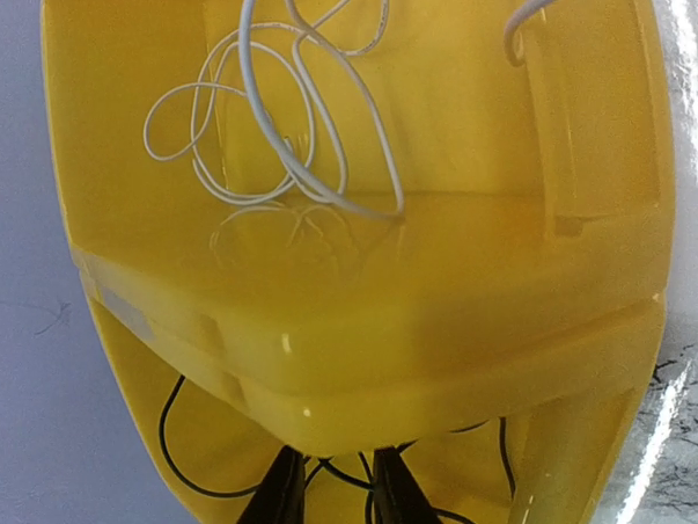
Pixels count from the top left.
Which side would I find the yellow bin at [605, 355] on relative to my fingers, left or right? Answer: Right
Do the fingers need to come up or go down in the wrist cam's view to aim at the yellow bin at [605, 355]? Answer: Up
How far back from the lens is the yellow bin at [605, 355]? Answer: 4.5 cm
